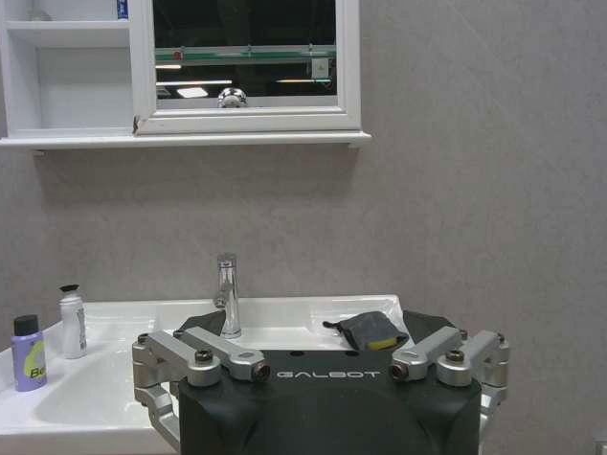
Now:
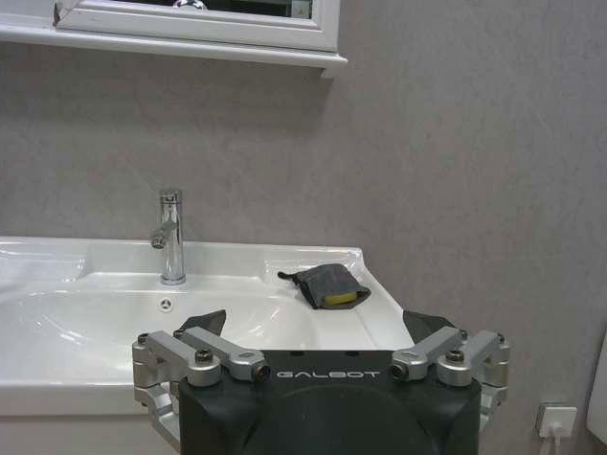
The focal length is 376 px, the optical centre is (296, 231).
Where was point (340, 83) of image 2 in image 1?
[365, 152]
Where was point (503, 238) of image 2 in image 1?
[532, 277]
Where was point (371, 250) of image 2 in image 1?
[407, 296]
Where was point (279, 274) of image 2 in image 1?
[324, 323]
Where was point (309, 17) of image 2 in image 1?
[336, 104]
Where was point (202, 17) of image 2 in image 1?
[244, 114]
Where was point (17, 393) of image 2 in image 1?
[133, 436]
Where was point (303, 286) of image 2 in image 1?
[347, 334]
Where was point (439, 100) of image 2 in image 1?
[456, 157]
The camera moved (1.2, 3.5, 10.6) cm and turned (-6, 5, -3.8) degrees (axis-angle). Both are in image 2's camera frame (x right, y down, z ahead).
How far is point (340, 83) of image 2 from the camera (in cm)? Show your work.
Same point in image 1: (365, 152)
Lens distortion: small
Without the rotation = (365, 152) rotated by (6, -5, 3.8) degrees = (339, 115)
Shift in y = 115 − 83 = 32 px
Pixels from centre = 115 − 231 = -116 px
Depth = (focal length × move down − pixels from centre × move ahead) / shift = (376 × 3.5 − (-116) × 10.6) / 32 = (1316 − (-1229.6)) / 32 = 2545.6 / 32 = 79.5 cm
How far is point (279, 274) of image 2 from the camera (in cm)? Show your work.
Same point in image 1: (324, 323)
Lens distortion: small
Without the rotation = (324, 323) rotated by (6, -5, 3.8) degrees = (286, 283)
Shift in y = 283 − 274 = 9 px, too small to triangulate
Depth ≈ 79.0 cm
